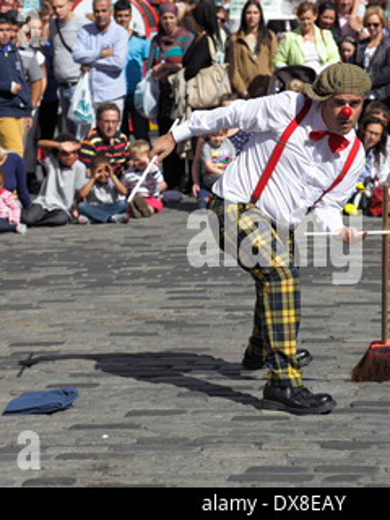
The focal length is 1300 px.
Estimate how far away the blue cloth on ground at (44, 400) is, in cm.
655.5
